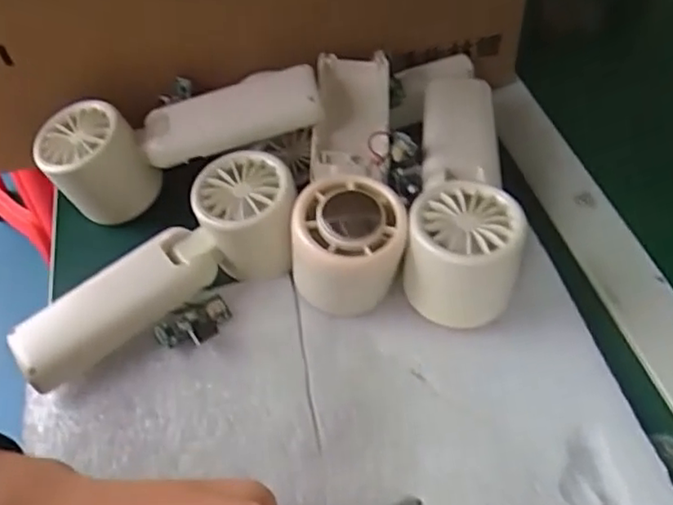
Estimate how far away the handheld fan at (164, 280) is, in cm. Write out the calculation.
Endpoints: (7, 338), (297, 193)
Physical size: about 17.0 cm
Size in the image = sqrt((297 - 7)^2 + (338 - 193)^2) = 324 px
Focal length: about 630 px
Depth = focal length * physical size / size in the image = 630 * 17.0 / 324 = 33.1 cm
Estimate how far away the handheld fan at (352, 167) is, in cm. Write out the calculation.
Endpoints: (350, 59), (348, 316)
Physical size: about 14.5 cm
Size in the image = sqrt((350 - 348)^2 + (316 - 59)^2) = 257 px
Depth = focal length * physical size / size in the image = 630 * 14.5 / 257 = 35.5 cm
